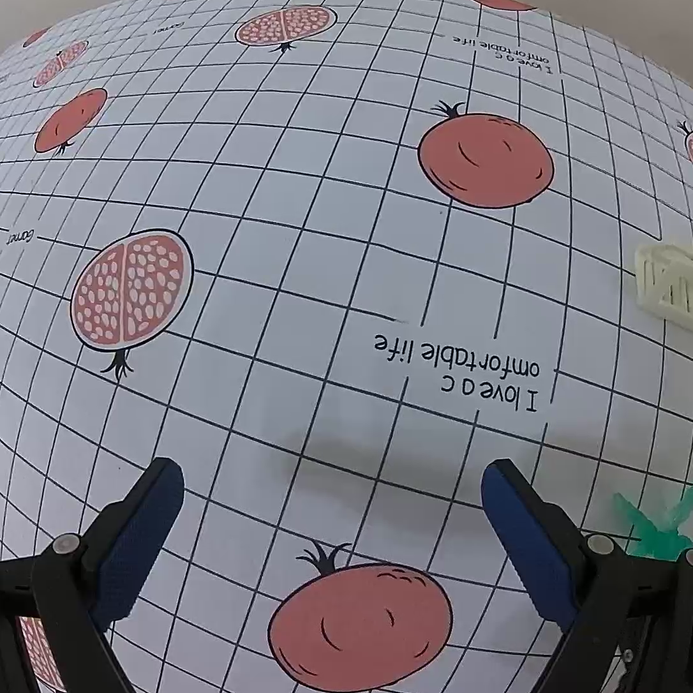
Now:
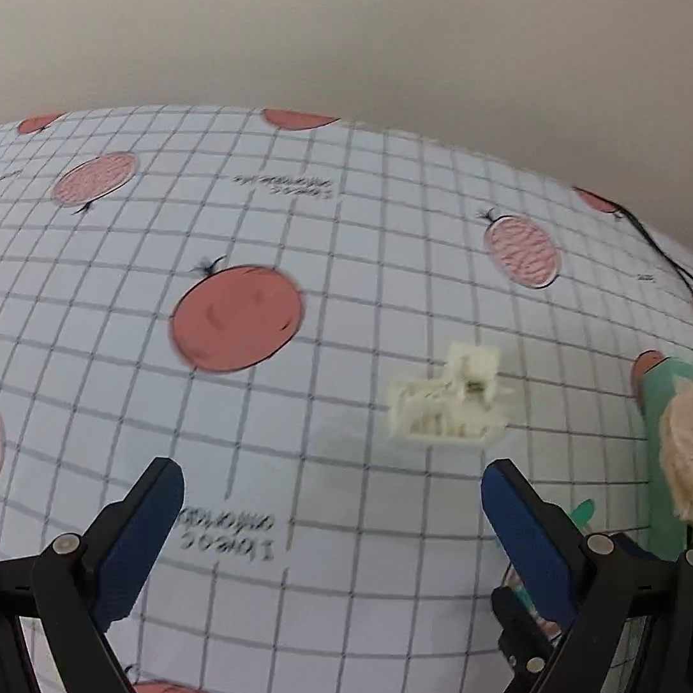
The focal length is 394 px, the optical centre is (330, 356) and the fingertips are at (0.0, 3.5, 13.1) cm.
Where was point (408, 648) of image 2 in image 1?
[630, 530]
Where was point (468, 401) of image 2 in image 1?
out of view
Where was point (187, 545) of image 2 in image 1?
[448, 388]
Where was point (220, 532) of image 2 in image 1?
[484, 376]
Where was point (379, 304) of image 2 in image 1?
[615, 176]
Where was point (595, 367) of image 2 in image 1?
out of view
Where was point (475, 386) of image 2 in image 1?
out of view
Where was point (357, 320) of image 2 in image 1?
[599, 186]
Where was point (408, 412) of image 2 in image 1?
[666, 276]
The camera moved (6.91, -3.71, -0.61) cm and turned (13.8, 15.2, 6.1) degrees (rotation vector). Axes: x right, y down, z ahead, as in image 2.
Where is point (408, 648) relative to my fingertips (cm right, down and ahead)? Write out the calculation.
Match in image 1: (630, 530)
Lens distortion: too large to triangulate
Depth ≈ 13.5 cm
Right of the camera ≈ 3.4 cm
Down from the camera ≈ 12.8 cm
From the fingertips = (right, down, depth) - fingertips = (3.4, 12.8, 13.5) - (0.0, 3.5, 13.1) = (3.4, 9.3, 0.4) cm
Would closing now pinch that exact spot? no
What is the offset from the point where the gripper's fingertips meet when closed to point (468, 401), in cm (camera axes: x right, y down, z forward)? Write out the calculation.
Match in image 1: out of view, so can't triangulate
Depth ≈ 14.5 cm
Right of the camera ≈ 5.4 cm
Down from the camera ≈ 1.7 cm
From the fingertips = (right, down, depth) - fingertips = (5.4, 1.7, 14.5) - (0.0, 3.5, 13.1) = (5.4, -1.8, 1.4) cm
Would closing now pinch that exact spot? no
